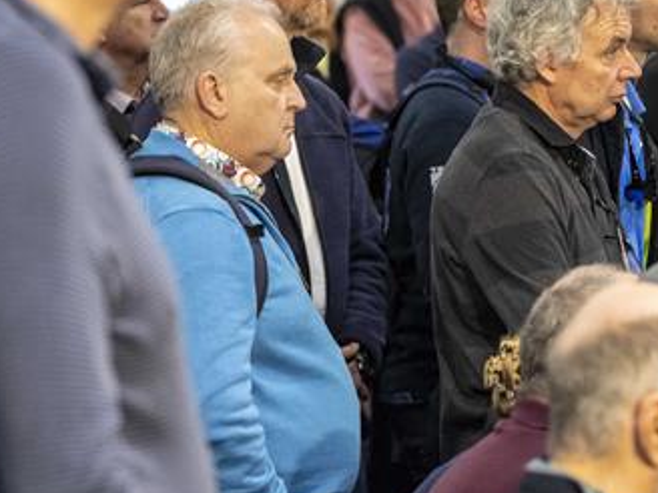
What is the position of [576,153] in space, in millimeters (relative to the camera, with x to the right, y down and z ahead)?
(480, -181, 5165)

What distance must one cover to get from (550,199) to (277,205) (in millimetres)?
715

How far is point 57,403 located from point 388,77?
6382 mm

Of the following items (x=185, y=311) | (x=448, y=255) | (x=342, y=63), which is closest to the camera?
(x=185, y=311)

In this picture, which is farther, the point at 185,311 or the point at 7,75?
the point at 185,311

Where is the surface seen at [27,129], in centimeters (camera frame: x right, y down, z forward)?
(-27, -11, 242)

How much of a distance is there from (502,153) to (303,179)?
0.67m

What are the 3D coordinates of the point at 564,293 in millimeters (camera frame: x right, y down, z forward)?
(331, 66, 3746)

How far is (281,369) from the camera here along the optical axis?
4.52 meters

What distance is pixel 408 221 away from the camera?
237 inches

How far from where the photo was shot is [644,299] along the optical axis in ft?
10.7

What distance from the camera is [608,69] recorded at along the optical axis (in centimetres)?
510

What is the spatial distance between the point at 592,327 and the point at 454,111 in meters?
2.67

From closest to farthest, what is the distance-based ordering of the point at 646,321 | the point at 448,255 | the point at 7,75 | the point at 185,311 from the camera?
the point at 7,75 < the point at 646,321 < the point at 185,311 < the point at 448,255

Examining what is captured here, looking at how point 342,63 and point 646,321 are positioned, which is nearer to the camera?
point 646,321

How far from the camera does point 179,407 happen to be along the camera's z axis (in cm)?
254

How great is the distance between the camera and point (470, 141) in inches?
200

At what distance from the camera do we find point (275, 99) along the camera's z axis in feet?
15.1

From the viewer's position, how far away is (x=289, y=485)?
4.54 m

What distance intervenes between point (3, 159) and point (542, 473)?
1073 millimetres

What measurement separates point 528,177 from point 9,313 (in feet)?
8.83

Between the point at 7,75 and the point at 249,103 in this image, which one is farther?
the point at 249,103

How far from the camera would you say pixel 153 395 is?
2508 millimetres
